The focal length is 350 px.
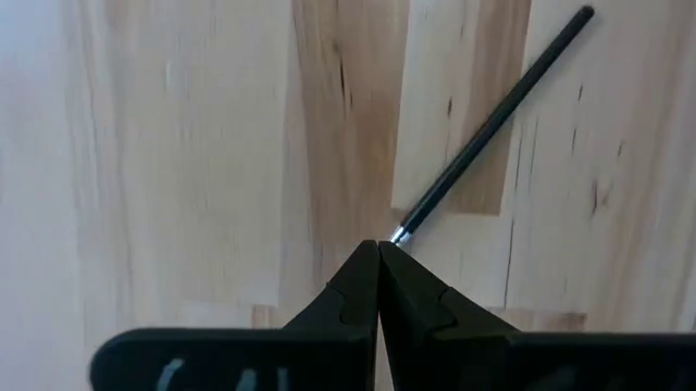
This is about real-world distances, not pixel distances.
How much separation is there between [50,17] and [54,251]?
0.311 ft

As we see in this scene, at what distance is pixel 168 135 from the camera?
14.0 cm

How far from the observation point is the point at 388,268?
3.34 inches

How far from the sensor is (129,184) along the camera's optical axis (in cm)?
14.5

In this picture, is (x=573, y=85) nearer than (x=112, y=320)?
Yes

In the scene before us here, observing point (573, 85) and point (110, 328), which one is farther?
point (110, 328)

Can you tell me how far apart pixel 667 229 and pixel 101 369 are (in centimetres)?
18.7

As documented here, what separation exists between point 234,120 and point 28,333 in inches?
5.44

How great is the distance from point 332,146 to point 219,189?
1.96 inches

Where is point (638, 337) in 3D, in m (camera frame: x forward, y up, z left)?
(0.036, -0.014, -0.030)

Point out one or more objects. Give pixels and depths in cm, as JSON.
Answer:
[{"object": "dark-handled brush", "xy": [489, 121], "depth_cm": 13.5}]

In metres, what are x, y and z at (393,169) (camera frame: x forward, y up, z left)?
(0.140, 0.011, -0.017)

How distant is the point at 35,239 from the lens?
150 mm

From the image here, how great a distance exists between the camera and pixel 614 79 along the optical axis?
132 mm

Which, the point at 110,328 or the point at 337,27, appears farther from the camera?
the point at 110,328

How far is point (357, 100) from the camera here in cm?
13.6

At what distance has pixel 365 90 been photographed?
13.5cm

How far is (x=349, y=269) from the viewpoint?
8.2 centimetres
